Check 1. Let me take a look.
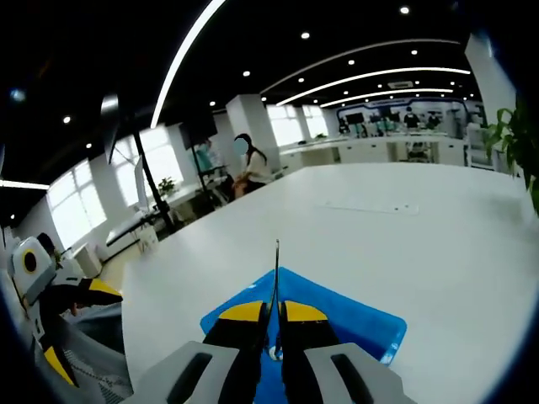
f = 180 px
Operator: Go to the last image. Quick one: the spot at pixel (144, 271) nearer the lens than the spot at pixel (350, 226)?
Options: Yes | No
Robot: No
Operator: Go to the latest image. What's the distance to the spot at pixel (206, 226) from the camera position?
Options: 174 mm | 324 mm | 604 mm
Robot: 604 mm
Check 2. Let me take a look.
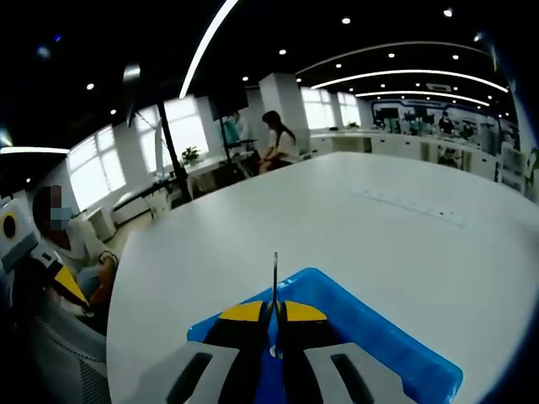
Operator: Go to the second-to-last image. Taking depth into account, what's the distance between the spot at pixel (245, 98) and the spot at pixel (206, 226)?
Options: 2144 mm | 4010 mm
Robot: 4010 mm
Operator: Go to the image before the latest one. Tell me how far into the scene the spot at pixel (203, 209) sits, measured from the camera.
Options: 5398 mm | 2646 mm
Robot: 2646 mm
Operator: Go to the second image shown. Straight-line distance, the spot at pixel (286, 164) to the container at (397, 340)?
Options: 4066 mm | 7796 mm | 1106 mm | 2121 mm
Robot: 2121 mm
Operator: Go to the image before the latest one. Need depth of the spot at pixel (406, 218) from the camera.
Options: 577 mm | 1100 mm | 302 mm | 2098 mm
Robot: 302 mm
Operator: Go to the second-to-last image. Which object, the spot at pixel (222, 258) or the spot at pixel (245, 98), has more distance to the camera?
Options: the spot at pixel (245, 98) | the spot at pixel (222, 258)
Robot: the spot at pixel (245, 98)
